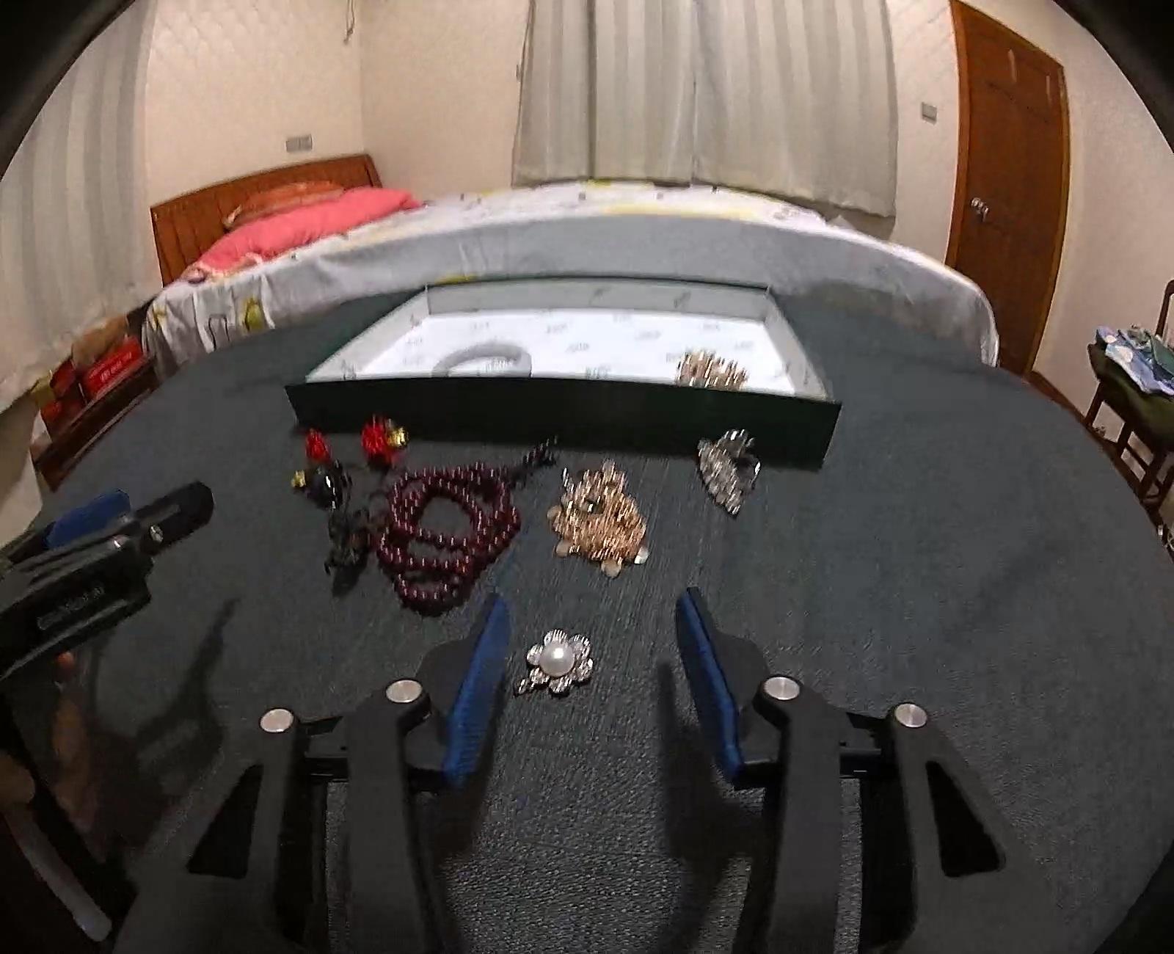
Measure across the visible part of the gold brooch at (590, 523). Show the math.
Physical size ≈ 3.5 cm
Endpoints: (555, 531), (639, 512)
Size in the image = sqrt((639 - 555)^2 + (531 - 512)^2) = 86 px
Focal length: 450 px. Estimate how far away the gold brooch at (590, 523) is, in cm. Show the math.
Depth = focal length * physical size / size in the image = 450 * 3.5 / 86 = 18.3 cm
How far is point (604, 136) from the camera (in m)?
1.431
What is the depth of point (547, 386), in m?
0.209
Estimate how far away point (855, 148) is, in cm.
120.3
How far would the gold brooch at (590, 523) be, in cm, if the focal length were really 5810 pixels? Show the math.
Depth = focal length * physical size / size in the image = 5810 * 3.5 / 86 = 236.5 cm
